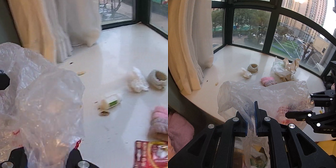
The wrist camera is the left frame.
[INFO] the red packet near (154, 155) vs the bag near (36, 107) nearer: The bag.
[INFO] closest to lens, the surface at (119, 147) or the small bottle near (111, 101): The surface at (119, 147).
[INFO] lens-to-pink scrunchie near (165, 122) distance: 35cm.
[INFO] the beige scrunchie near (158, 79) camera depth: 48cm.
